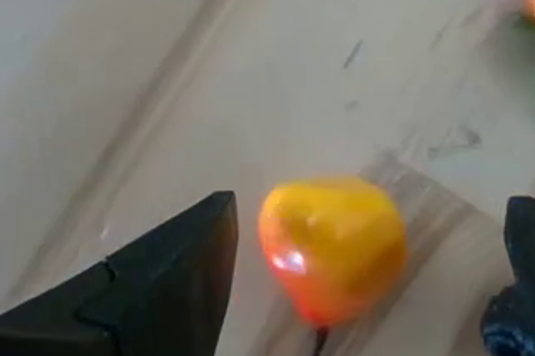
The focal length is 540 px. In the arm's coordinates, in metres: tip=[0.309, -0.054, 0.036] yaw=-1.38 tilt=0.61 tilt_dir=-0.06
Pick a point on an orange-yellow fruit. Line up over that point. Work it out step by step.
Orange-yellow fruit: at (331, 249)
Spot straight below the gripper: (366, 218)
Gap right in the picture ≈ -0.008 m
Gap up in the picture ≈ -0.007 m
Picture right, in the arm's axes = (cos(yaw), sin(yaw)) = (cos(-1.38), sin(-1.38)) = (0.190, -0.982)
Picture up, in the arm's axes = (-sin(yaw), cos(yaw)) = (0.982, 0.190)
Move = gap right × picture right + gap up × picture up = -0.008 × (0.190, -0.982) + (-0.007) × (0.982, 0.190) = (-0.008, 0.007) m
New position = tip + move = (0.309, -0.054) + (-0.008, 0.007) = (0.301, -0.047) m
Length of the move = √((-0.008)² + 0.007²) = 0.011 m
Lined up to begin with (within 0.02 m)? 0.011 < 0.02, so yes
